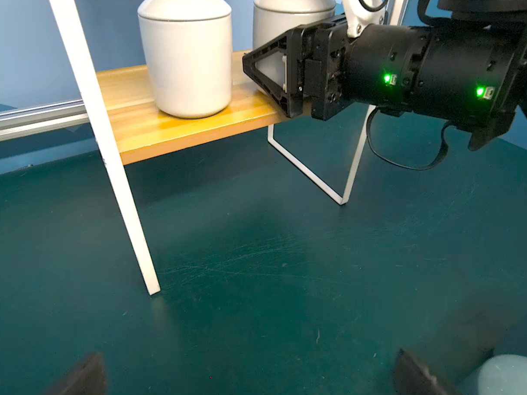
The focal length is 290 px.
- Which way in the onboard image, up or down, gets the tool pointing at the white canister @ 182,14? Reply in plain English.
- Direction: up.
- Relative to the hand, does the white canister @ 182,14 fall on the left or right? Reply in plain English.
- Going by the photo, left.
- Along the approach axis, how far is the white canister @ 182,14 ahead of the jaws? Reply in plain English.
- 17.7 cm.
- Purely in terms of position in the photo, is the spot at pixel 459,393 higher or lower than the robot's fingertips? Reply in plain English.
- The spot at pixel 459,393 is lower in the photo.
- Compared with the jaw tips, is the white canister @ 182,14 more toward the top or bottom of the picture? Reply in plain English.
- The white canister @ 182,14 is nearer the top of the picture than the jaw tips.
